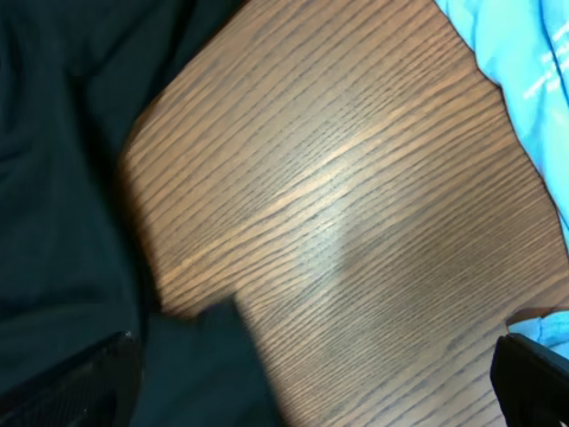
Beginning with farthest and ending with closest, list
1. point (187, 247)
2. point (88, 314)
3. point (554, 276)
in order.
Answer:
1. point (88, 314)
2. point (187, 247)
3. point (554, 276)

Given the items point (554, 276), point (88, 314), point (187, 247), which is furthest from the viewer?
point (88, 314)

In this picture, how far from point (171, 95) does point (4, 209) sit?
0.625ft

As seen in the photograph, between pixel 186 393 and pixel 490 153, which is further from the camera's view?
pixel 186 393

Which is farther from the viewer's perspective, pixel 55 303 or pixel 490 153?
pixel 55 303

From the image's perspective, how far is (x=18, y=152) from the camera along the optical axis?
1.193 feet

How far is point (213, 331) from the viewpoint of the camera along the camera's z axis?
321 mm

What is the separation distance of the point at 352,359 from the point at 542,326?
0.138 m

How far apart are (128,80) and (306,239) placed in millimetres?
202

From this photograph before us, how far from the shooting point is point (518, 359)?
0.080m

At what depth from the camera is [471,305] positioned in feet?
0.888

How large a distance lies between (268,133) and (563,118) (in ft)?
0.690

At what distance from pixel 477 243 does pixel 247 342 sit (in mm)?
194

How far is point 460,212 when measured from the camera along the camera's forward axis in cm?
27.1

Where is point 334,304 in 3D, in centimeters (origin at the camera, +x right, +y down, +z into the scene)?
(3.9, 7.0, 29.6)

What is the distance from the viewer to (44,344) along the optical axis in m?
0.359

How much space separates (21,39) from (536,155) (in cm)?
43.6

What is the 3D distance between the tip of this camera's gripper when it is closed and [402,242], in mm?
205

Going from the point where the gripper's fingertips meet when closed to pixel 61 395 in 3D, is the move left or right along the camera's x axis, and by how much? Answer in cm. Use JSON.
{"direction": "left", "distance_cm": 4.6}

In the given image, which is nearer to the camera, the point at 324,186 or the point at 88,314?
the point at 324,186

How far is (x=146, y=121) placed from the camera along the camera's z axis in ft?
1.091

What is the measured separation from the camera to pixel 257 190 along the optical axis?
12.18 inches

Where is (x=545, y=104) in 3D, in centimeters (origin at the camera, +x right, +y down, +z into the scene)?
(17.9, -7.4, 24.7)

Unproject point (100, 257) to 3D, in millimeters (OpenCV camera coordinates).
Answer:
(-158, 38, 344)

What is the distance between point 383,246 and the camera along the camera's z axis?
11.25 inches

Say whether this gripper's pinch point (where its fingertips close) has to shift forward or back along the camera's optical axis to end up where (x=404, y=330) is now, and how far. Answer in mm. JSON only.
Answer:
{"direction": "forward", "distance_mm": 188}

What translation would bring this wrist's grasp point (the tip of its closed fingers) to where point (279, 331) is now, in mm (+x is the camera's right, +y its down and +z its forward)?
(-12, 59, 213)
